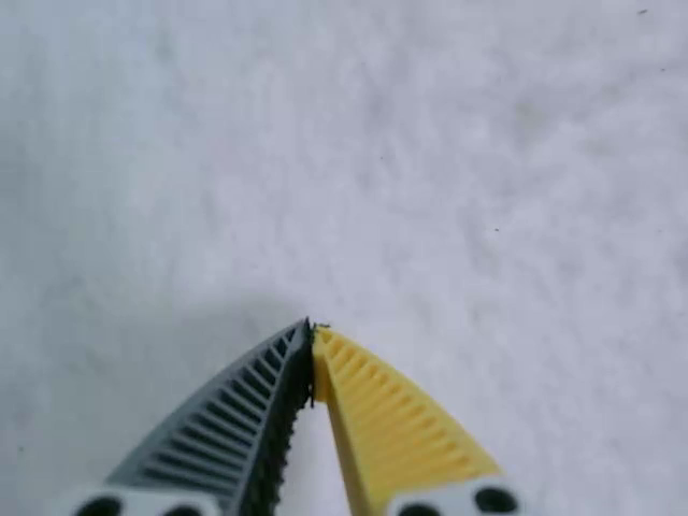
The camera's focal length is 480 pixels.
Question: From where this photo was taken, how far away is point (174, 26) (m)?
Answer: 0.152

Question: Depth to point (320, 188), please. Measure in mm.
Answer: 144

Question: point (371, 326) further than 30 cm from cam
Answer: no

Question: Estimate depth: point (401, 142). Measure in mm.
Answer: 145

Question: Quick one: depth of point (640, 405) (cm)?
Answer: 13.4

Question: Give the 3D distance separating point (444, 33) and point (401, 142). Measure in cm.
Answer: 3.7

